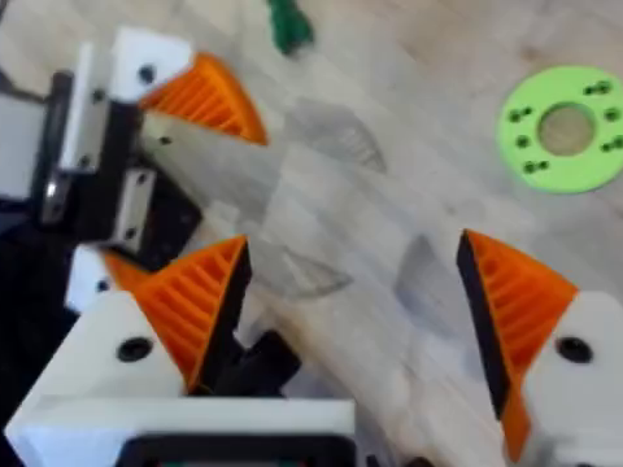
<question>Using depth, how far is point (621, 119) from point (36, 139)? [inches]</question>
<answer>14.1 in</answer>
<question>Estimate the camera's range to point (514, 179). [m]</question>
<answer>0.350 m</answer>
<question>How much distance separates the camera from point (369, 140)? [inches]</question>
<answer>15.8 in</answer>
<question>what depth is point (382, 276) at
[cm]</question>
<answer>40.2 cm</answer>
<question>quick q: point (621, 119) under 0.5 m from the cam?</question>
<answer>yes</answer>
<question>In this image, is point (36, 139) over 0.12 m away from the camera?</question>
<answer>yes</answer>
